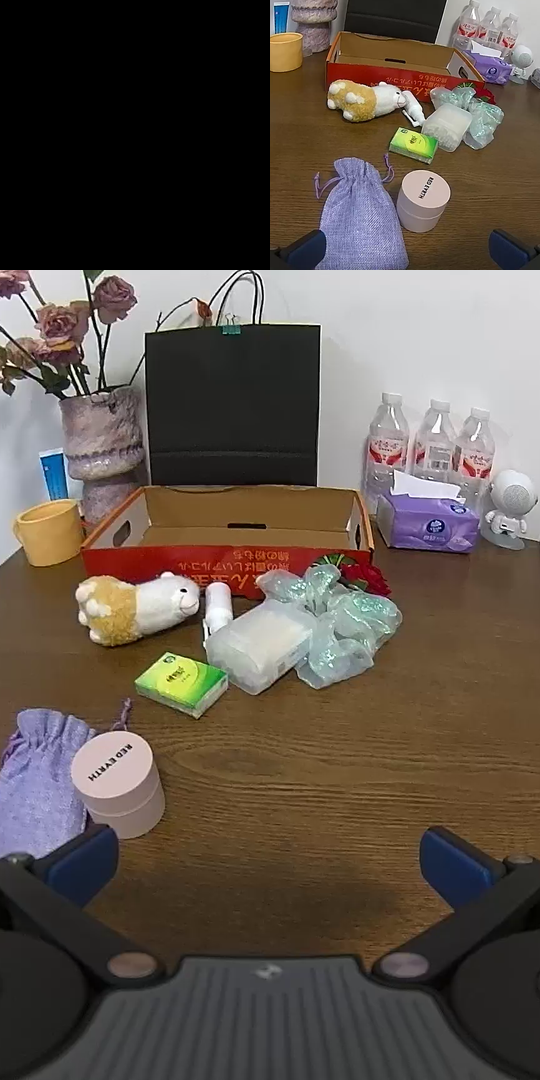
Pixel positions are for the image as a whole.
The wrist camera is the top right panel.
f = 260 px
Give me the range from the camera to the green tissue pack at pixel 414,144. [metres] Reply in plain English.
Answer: In this image, the depth of the green tissue pack at pixel 414,144 is roughly 0.382 metres.
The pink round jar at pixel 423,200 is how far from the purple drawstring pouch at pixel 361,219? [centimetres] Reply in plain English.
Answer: The purple drawstring pouch at pixel 361,219 and the pink round jar at pixel 423,200 are 6.9 centimetres apart.
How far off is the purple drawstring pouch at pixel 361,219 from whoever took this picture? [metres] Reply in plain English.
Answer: Along the camera's viewing axis, the purple drawstring pouch at pixel 361,219 is 0.265 metres out.
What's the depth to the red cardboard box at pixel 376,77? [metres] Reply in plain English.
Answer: The camera sees the red cardboard box at pixel 376,77 at a depth of 0.470 metres.
